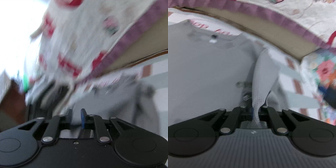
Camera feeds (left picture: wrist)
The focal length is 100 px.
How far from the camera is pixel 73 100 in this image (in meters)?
0.677

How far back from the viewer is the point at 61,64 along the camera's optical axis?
821 millimetres

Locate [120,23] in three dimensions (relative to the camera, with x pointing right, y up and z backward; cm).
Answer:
(14.2, 23.1, -29.5)

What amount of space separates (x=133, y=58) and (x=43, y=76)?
664 millimetres

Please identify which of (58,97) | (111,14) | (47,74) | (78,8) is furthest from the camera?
(47,74)

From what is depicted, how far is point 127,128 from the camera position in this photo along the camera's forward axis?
0.233 ft

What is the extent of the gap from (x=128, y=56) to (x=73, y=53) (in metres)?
0.357

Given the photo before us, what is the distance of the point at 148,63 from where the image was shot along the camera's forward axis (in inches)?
12.32

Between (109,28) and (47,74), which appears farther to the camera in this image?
(47,74)

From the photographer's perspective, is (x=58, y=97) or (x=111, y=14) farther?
(x=58, y=97)

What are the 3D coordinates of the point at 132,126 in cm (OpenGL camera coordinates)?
(4.3, -3.6, -6.9)

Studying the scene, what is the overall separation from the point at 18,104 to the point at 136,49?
1167mm

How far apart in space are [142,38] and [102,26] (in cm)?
17.3

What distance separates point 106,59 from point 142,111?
1.123 ft

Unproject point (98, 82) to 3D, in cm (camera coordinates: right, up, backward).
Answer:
(8.9, 1.0, -57.2)

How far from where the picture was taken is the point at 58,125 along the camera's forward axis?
0.235 ft

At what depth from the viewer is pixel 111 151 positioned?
0.143ft

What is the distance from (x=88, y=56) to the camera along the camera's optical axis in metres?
0.561

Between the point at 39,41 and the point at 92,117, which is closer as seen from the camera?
the point at 92,117

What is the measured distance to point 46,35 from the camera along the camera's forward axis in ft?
2.168

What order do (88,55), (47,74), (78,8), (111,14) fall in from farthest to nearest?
(47,74) > (88,55) > (78,8) > (111,14)

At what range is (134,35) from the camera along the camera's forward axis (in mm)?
290

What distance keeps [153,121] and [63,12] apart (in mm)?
575
